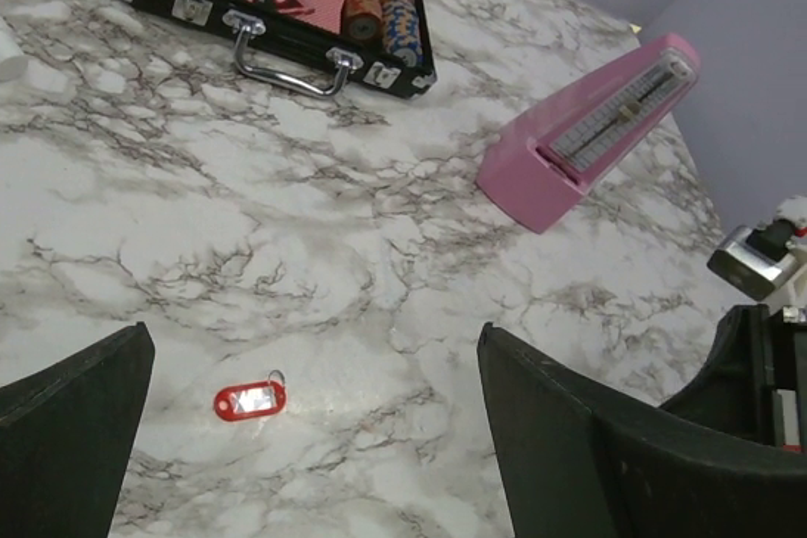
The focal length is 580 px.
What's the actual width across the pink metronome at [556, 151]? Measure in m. ~0.088 m
